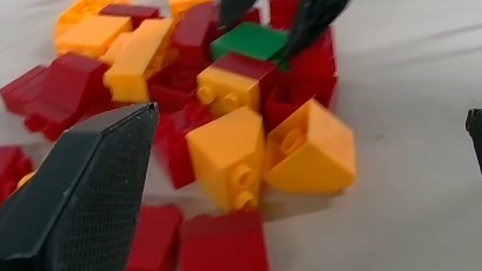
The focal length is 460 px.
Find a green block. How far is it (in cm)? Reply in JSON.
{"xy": [253, 40], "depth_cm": 24.9}
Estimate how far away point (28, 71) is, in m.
0.269
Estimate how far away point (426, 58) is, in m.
0.287
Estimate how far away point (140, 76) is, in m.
0.232
